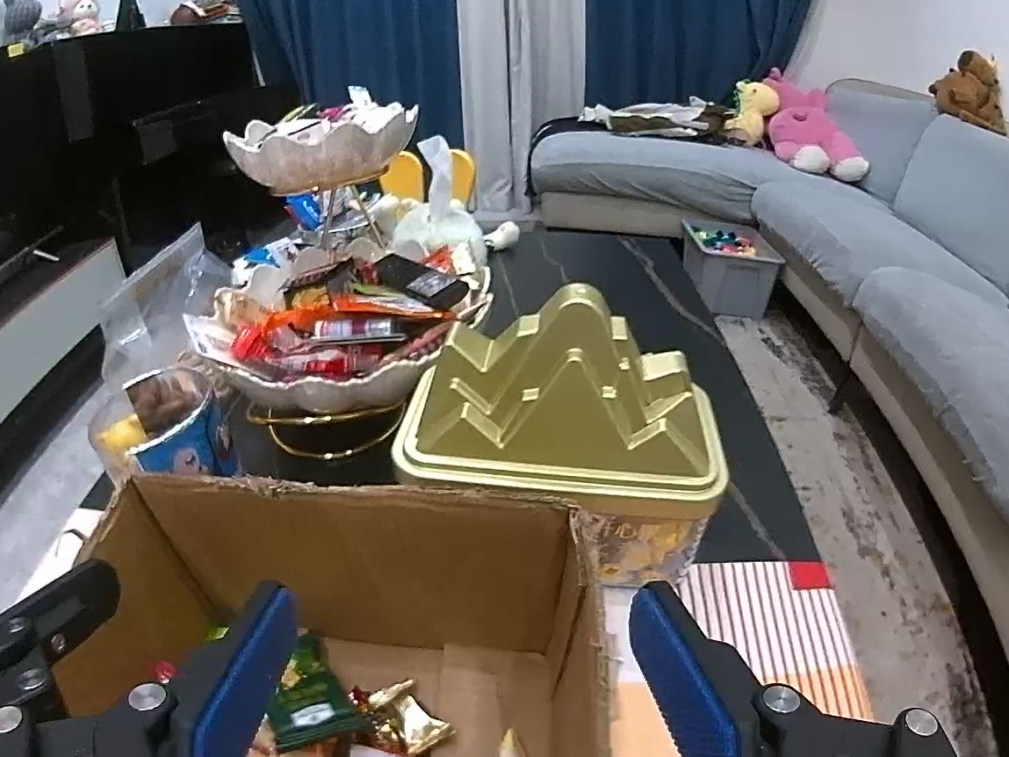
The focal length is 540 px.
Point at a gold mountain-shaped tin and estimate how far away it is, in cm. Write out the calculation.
Location: (560, 406)
Edge pixels: (441, 354), (721, 496)
Size in pixels = √((721 − 441)² + (496 − 354)²) = 314 px
True size ≈ 19.0 cm
Distance = focal length × true size ÷ size in pixels = 540 × 19.0 ÷ 314 = 32.7 cm
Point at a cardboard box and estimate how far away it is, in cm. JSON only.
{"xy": [472, 595], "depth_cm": 28.1}
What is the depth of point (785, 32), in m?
1.650
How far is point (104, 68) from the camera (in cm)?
120.8
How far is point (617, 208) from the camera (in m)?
1.638
